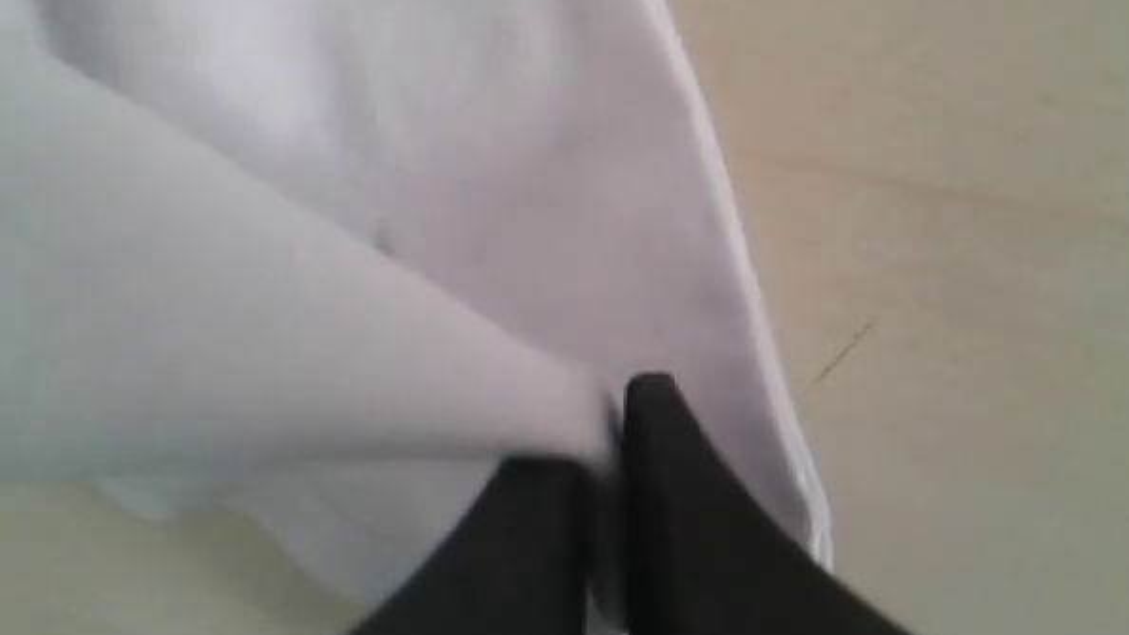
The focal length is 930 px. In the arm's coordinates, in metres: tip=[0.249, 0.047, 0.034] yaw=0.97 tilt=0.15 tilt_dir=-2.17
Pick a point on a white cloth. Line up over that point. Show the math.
White cloth: at (373, 4)
Going straight down, the gripper lands at: (635, 310)
Error right in the image ≈ -0.046 m
Error up in the image ≈ 0.047 m
Image right, in the arm's axes = (cos(yaw), sin(yaw)) = (cos(0.97), sin(0.97)) = (0.565, 0.825)
Image up, in the arm's axes = (-sin(yaw), cos(yaw)) = (-0.825, 0.565)
Move = error right × image right + error up × image up = -0.046 × (0.565, 0.825) + 0.047 × (-0.825, 0.565) = (-0.065, -0.011) m
Goal = tip + move = (0.249, 0.047) + (-0.065, -0.011) = (0.184, 0.036) m
Length of the move = √((-0.065)² + (-0.011)²) = 0.066 m
Lined up before the move (within 0.02 m)? 0.066 ≥ 0.02, so no
